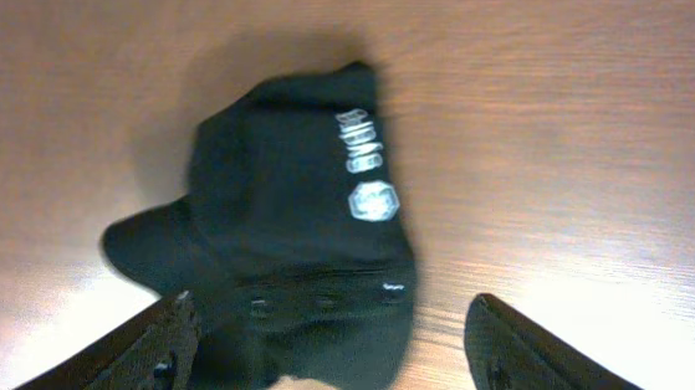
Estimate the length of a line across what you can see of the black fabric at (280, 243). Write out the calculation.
Real size ≈ 19.9 cm
Edge pixels: (129, 275), (400, 218)
Size in the image = √((400 − 129)² + (275 − 218)²) = 277 px
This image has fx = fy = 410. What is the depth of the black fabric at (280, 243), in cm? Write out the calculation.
Distance from the camera = focal length × real size ÷ size in the image = 410 × 19.9 ÷ 277 = 29.5 cm
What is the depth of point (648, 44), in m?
0.24
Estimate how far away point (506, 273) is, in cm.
27.8
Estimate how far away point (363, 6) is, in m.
0.28
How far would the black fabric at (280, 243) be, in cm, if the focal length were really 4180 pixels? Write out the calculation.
Distance from the camera = focal length × real size ÷ size in the image = 4180 × 19.9 ÷ 277 = 300.3 cm
